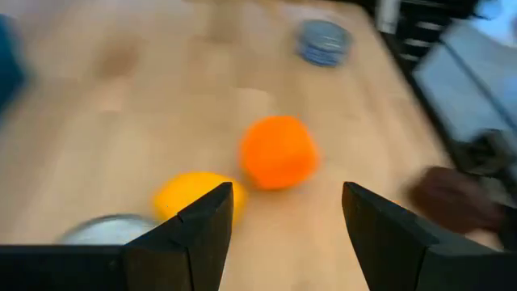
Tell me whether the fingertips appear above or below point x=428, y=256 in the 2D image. above
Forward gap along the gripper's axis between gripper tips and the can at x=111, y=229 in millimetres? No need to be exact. 72 mm
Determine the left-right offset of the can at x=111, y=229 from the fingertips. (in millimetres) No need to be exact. left: 127 mm
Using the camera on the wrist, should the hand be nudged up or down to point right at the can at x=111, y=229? down
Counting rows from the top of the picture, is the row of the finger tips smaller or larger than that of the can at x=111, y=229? smaller
